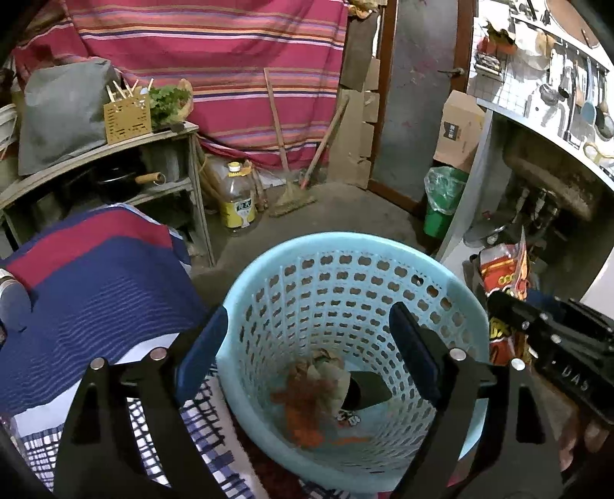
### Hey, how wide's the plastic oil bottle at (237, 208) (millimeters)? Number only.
139

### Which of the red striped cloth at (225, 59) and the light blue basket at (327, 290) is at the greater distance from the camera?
red striped cloth

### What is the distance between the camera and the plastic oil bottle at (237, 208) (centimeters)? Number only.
100.5

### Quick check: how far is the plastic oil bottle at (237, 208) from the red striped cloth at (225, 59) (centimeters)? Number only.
73.8

